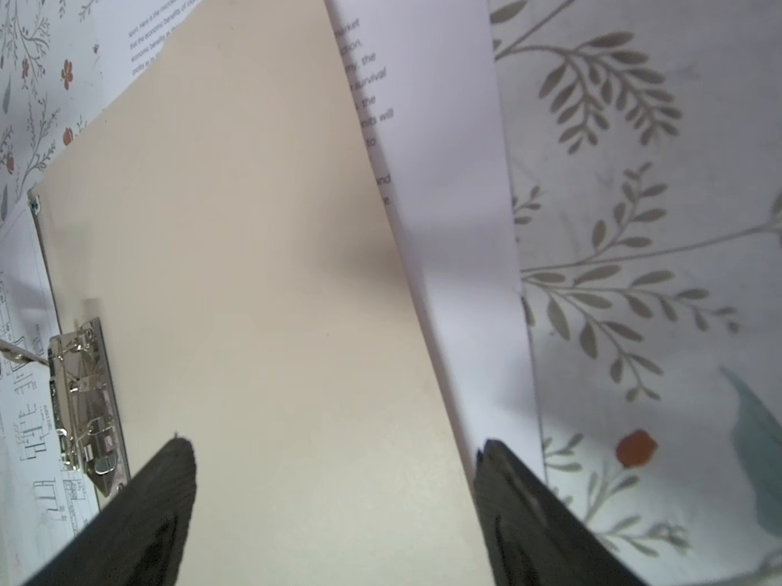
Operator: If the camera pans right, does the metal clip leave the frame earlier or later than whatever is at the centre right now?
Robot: earlier
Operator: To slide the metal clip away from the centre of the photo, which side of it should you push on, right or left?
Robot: right
